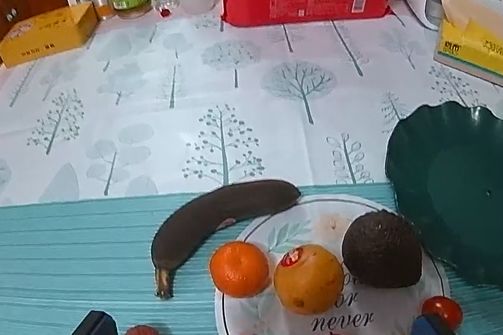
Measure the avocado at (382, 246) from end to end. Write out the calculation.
True span ≈ 6.0 cm
Opposite edges: (382, 210), (382, 287)
Span in pixels = 287 - 210 = 77 px
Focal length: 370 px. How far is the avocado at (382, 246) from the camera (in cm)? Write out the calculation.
Distance = focal length · true span / span in pixels = 370 · 6.0 / 77 = 28.8 cm
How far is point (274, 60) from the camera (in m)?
0.47
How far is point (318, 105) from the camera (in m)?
0.42
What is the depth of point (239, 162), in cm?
37.5
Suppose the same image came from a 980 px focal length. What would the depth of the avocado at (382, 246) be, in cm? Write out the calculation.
Distance = focal length · true span / span in pixels = 980 · 6.0 / 77 = 76.4 cm
